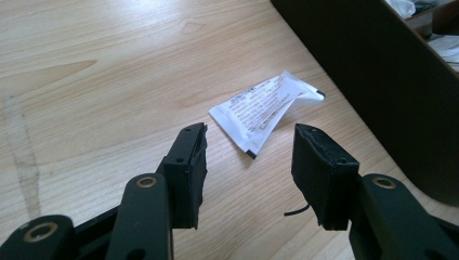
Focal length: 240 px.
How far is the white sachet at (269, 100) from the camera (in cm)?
16.0
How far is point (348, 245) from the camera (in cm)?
13.5
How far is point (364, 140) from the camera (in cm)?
16.6
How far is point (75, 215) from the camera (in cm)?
11.9
